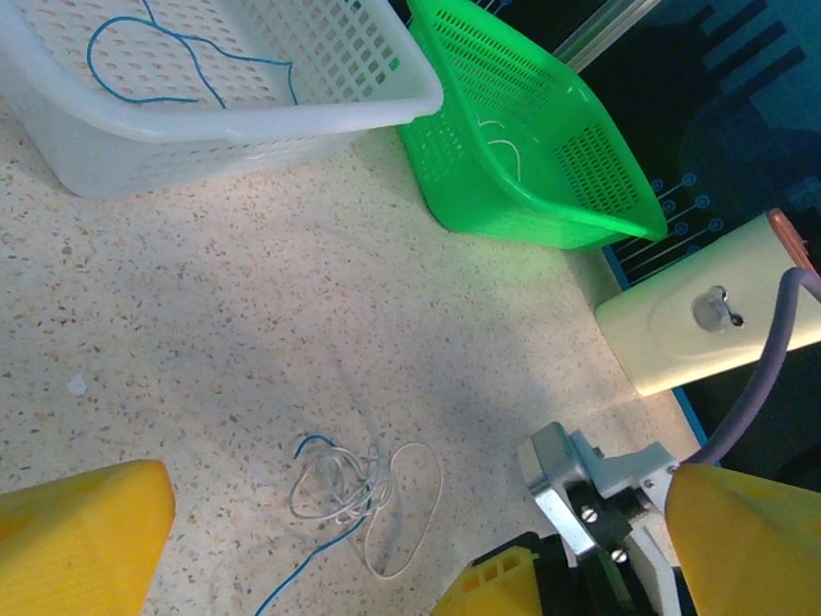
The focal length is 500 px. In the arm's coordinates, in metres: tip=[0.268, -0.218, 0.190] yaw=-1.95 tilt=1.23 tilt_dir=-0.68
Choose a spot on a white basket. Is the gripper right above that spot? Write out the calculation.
White basket: at (363, 76)
Where the gripper would land: (139, 589)
Gap right in the picture ~ 0.029 m
Gap up in the picture ~ 0.333 m
Picture right, in the arm's axes = (cos(yaw), sin(yaw)) = (cos(-1.95), sin(-1.95)) = (-0.370, -0.929)
Picture up, in the arm's axes = (-sin(yaw), cos(yaw)) = (0.929, -0.370)
Move = gap right * picture right + gap up * picture up = 0.029 * (-0.370, -0.929) + 0.333 * (0.929, -0.370) = (0.299, -0.150) m
Target = tip + move = (0.268, -0.218) + (0.299, -0.150) = (0.567, -0.368) m
Length of the move = sqrt(0.299**2 + (-0.150)**2) = 0.335 m
Lined up (within 0.02 m)? 0.335 >= 0.02, so no
